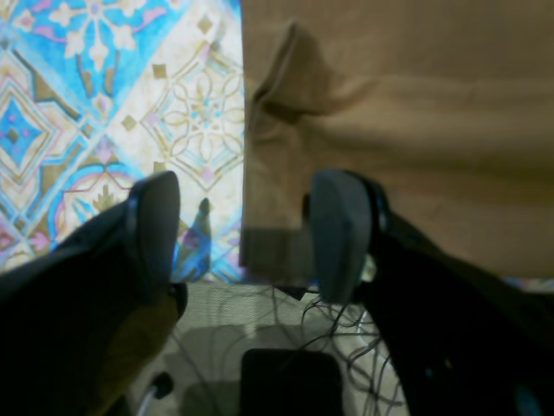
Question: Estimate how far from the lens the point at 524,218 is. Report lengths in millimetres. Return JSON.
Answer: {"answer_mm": 151}

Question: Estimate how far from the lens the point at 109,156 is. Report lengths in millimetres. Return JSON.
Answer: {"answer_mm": 178}

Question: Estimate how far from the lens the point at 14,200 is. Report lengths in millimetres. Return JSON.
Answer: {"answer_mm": 188}

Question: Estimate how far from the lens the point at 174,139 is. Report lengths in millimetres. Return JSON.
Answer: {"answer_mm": 172}

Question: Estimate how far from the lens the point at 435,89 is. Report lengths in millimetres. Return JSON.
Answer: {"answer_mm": 153}

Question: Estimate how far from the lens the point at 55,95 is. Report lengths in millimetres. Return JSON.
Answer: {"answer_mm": 177}

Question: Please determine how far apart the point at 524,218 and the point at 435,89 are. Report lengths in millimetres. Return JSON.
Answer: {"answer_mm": 72}

